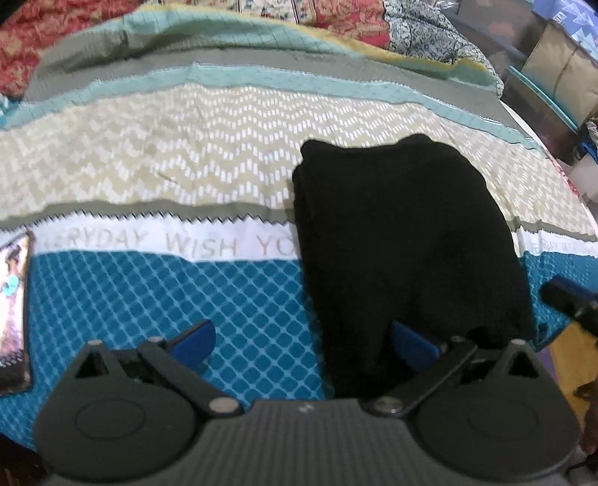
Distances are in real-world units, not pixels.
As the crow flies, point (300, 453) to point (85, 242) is 25 cm.
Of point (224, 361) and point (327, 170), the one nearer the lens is point (224, 361).
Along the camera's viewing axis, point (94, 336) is 16 cm out.
